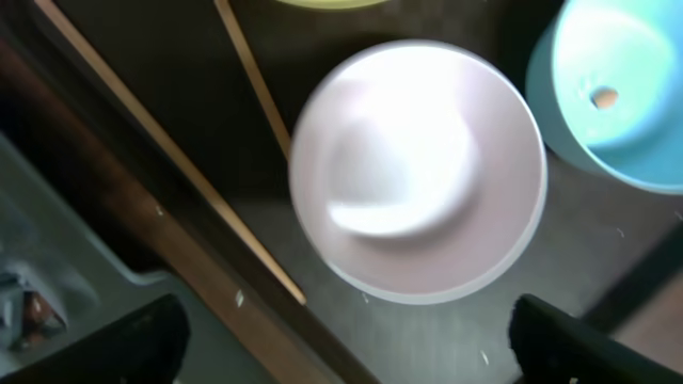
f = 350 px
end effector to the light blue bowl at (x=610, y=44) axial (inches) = 5.9
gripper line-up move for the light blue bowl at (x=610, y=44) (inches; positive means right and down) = [6.2, -2.4]
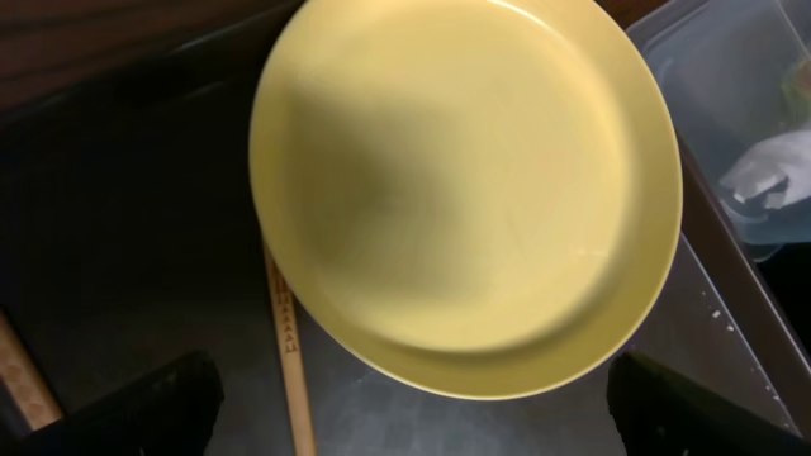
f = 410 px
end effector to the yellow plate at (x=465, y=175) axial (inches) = 3.9
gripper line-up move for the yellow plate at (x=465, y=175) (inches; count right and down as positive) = [1.0, -0.6]
